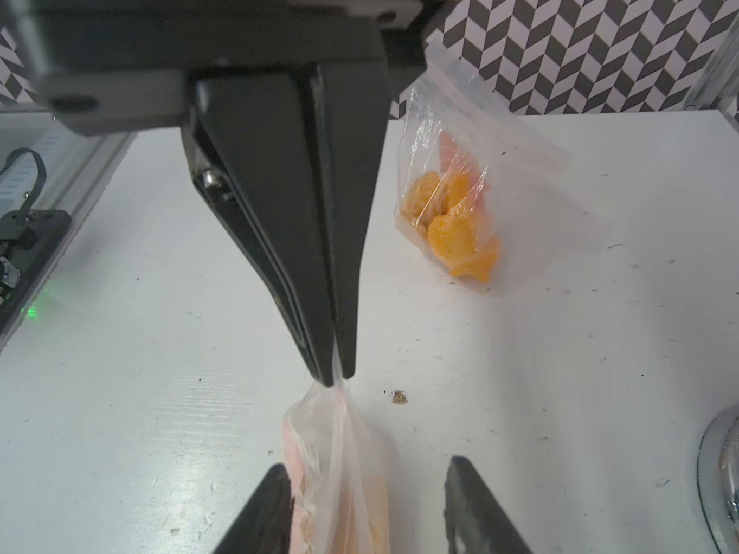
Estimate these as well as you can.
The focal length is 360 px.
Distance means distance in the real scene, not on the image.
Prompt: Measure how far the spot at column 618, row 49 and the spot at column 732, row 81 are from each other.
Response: approx. 14.1cm

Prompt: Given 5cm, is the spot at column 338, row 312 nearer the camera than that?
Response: no

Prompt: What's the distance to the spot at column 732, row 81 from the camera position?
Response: approx. 47.7cm

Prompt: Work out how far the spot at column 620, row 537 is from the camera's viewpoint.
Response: approx. 22.5cm

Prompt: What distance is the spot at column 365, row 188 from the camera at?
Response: approx. 9.5cm

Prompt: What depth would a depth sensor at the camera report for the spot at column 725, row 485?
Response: approx. 23.1cm

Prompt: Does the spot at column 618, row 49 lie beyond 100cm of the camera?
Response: no

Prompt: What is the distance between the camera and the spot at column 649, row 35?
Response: approx. 45.6cm

